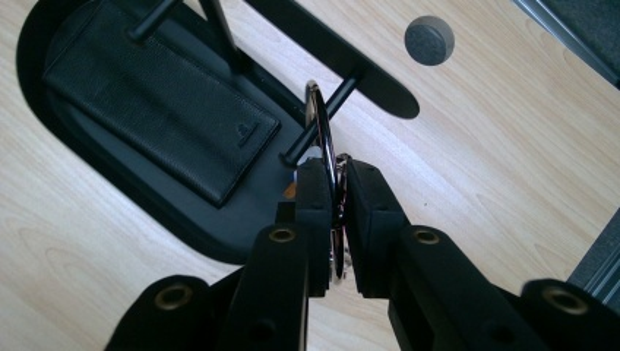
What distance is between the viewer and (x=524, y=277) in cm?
30.6

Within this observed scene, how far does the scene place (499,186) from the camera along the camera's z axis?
1.008 feet

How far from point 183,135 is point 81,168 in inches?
3.81

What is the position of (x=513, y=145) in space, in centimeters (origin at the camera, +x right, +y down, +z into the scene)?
(20.0, -2.9, 30.9)

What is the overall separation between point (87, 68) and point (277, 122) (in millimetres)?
179

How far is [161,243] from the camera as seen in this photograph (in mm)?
288

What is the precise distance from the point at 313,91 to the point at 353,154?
18.0 centimetres

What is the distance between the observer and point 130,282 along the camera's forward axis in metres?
0.285

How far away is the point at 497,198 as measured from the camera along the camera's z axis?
12.08 inches

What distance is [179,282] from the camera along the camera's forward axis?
0.198 feet

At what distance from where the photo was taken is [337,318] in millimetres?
295

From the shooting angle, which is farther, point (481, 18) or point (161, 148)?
point (481, 18)

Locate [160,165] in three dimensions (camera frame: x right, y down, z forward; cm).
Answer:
(-13.5, -0.8, 28.7)

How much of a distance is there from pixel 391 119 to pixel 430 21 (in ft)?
0.345

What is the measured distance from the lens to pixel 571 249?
310mm

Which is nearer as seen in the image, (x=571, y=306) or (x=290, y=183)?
(x=571, y=306)

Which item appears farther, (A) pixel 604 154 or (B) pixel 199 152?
(A) pixel 604 154
